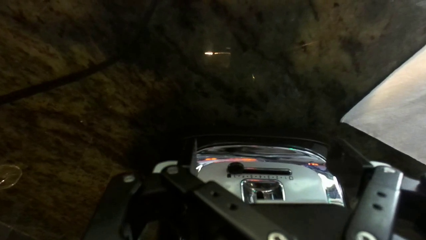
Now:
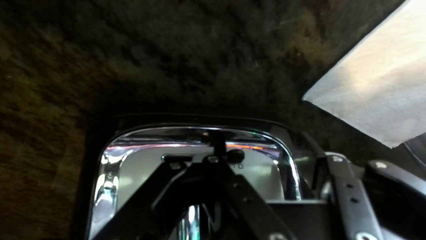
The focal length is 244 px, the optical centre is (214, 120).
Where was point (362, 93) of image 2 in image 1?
[395, 116]
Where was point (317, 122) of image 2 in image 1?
[353, 140]
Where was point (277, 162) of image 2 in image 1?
[321, 175]
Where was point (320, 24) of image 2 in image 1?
[355, 62]
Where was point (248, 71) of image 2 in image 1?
[293, 99]
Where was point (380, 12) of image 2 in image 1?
[407, 51]
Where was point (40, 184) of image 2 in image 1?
hidden
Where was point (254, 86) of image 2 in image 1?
[298, 111]
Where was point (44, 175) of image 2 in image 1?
hidden
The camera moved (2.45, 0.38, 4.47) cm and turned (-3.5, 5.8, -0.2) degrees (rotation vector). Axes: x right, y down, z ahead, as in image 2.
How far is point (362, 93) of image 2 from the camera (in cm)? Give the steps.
Match in image 1: (395, 116)
Lens distortion: small
Corrected for the turn = (395, 116) rotated by (3.5, -5.8, 0.2) degrees = (360, 102)
Parallax in y = 102 - 93 = 9 px, too small to triangulate
Estimated depth ≈ 20.4 cm
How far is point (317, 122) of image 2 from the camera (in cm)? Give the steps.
Match in image 1: (353, 140)
Lens distortion: small
Corrected for the turn = (353, 140) rotated by (3.5, -5.8, 0.2) degrees = (322, 125)
Parallax in x = 322 - 317 = 5 px, too small to triangulate
Estimated depth ≈ 23.4 cm
